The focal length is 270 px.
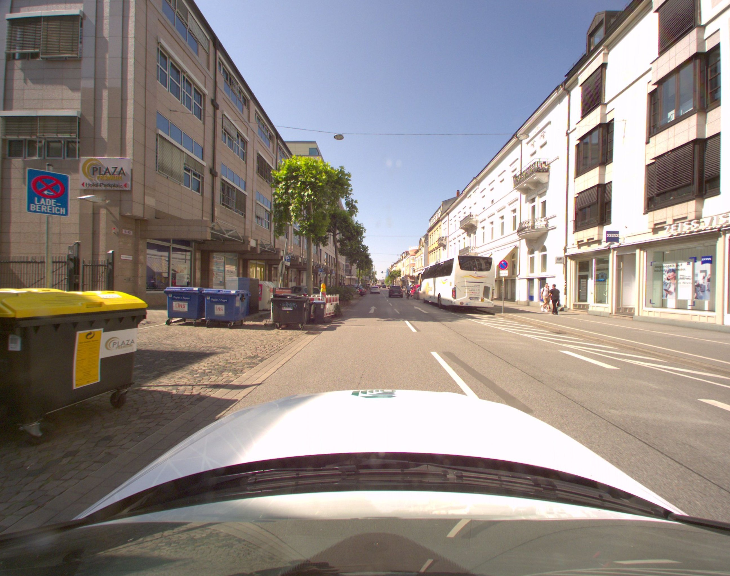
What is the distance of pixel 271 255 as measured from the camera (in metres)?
22.3

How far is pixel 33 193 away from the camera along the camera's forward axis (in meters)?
3.97

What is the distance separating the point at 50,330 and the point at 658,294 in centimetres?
1957

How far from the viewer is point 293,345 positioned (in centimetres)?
724

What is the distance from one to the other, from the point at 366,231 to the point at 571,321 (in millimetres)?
14760

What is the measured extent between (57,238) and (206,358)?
42.3ft

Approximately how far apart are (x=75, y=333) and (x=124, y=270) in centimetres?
1249

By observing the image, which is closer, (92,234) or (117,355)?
(117,355)

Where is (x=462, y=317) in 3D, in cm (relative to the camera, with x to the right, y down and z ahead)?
(465, 154, 1372)

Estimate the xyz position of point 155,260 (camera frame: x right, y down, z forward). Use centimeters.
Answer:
(-1156, -136, 1472)

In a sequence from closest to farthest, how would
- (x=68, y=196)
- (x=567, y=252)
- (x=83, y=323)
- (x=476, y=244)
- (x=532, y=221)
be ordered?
1. (x=83, y=323)
2. (x=68, y=196)
3. (x=567, y=252)
4. (x=532, y=221)
5. (x=476, y=244)

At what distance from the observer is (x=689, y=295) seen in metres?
11.3

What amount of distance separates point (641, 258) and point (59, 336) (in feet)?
61.3

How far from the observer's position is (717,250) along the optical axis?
9.79 meters

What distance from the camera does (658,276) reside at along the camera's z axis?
1286 cm

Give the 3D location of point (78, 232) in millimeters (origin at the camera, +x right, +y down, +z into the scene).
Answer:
(-13005, -2379, 12188)

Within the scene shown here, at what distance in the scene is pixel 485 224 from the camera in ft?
104

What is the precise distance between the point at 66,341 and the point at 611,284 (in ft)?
63.6

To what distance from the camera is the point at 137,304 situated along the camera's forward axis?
11.7 feet

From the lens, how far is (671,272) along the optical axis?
1192cm

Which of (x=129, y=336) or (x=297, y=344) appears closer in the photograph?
(x=129, y=336)

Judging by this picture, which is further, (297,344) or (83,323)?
(297,344)

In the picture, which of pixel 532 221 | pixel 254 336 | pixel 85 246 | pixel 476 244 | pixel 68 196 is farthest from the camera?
pixel 476 244
